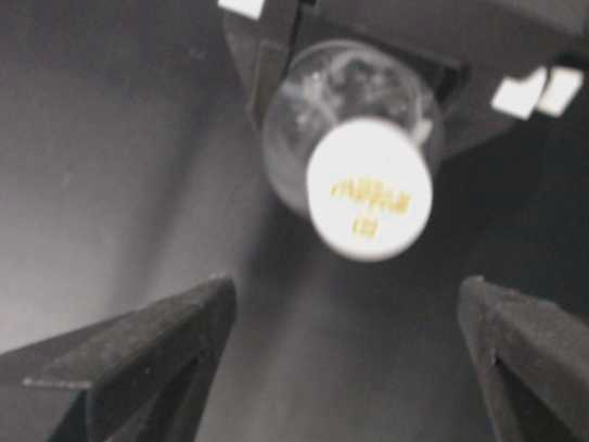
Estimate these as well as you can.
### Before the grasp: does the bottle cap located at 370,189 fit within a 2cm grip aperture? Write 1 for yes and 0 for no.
0

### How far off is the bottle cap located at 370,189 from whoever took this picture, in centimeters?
approx. 16.9cm

